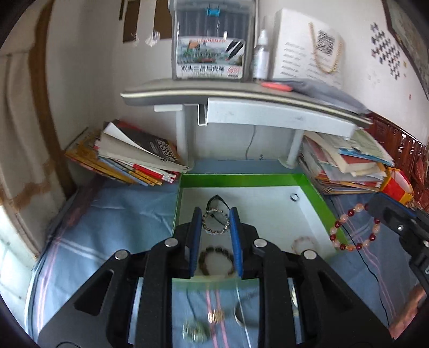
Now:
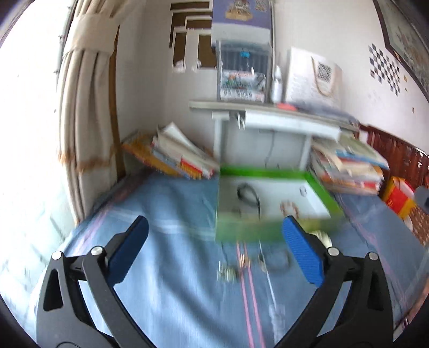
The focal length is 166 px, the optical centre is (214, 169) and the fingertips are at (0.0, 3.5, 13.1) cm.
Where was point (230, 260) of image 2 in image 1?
[199, 314]
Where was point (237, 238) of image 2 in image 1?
[207, 283]
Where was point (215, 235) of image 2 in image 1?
[176, 280]
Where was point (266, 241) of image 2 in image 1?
[245, 284]
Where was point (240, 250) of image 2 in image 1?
[210, 300]
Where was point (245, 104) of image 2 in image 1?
[209, 90]
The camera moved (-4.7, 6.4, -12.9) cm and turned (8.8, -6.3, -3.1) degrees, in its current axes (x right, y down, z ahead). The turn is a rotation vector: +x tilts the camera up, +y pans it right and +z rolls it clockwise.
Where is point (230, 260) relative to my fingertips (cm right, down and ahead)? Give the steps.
In image 1: (199, 314)
Lens distortion: too large to triangulate
Depth ≈ 26.6 cm
Right of the camera ≈ 3.0 cm
Down from the camera ≈ 16.3 cm
From the fingertips = (right, down, depth) - fingertips = (3.0, 16.3, 26.6) - (0.0, 3.5, 13.1) = (3.0, 12.8, 13.5) cm
Would the fingertips close on that exact spot? no
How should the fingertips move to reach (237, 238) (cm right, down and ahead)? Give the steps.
In image 1: (207, 283)
Lens distortion: too large to triangulate
Depth ≈ 29.2 cm
Right of the camera ≈ 4.4 cm
Down from the camera ≈ 12.9 cm
From the fingertips = (right, down, depth) - fingertips = (4.4, 12.9, 29.2) - (0.0, 3.5, 13.1) = (4.4, 9.4, 16.1) cm
Would the fingertips close on that exact spot? no
